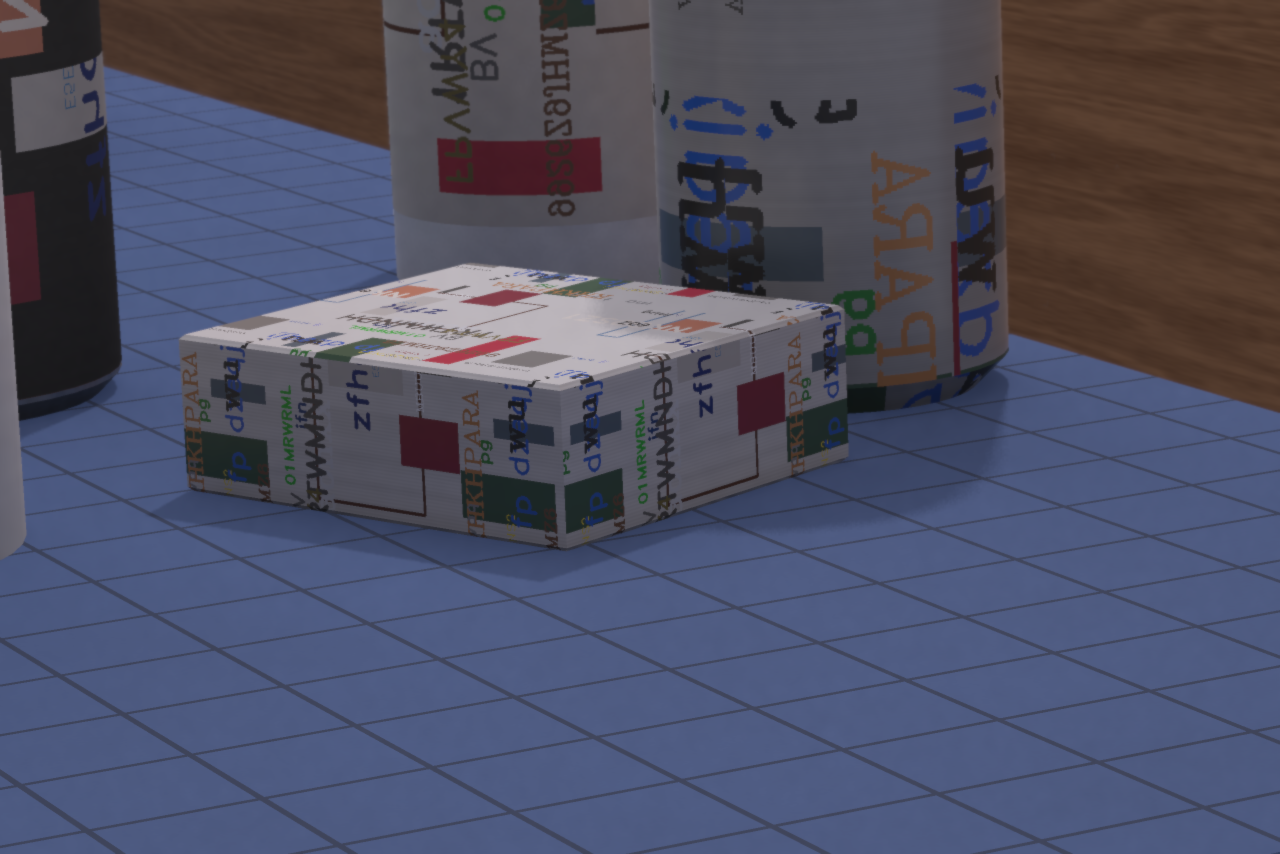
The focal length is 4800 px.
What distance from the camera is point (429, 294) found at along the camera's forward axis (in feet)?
2.828

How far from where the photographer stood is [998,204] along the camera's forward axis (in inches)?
34.98

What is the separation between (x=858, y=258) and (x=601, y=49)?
14.1 centimetres

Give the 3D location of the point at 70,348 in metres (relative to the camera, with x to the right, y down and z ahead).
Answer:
(-0.107, -0.015, 0.905)

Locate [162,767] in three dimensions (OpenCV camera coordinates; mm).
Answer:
(-67, 48, 674)

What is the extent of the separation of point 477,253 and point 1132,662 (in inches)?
12.71

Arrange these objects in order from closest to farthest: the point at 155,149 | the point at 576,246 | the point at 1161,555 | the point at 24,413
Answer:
the point at 1161,555 < the point at 24,413 < the point at 576,246 < the point at 155,149

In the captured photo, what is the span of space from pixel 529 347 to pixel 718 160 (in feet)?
0.254

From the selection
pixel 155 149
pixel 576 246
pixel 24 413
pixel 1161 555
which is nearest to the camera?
pixel 1161 555

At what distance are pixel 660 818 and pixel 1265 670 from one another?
108mm

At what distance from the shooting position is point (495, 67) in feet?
3.260

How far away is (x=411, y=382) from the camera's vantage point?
0.801m

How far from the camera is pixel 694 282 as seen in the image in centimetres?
88.3

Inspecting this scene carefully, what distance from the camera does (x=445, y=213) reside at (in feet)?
3.302

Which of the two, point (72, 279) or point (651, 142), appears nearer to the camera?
point (72, 279)

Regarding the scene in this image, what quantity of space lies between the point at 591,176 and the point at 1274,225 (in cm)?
37.7

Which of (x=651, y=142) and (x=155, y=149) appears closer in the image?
(x=651, y=142)

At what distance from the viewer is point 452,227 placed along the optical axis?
3.302ft

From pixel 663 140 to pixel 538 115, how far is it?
111 mm

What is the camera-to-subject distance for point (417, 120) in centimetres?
100.8

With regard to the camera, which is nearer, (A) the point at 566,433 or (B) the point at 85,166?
(A) the point at 566,433

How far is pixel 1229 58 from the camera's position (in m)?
1.335

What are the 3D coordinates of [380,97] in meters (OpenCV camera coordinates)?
(-0.100, -0.127, 1.848)
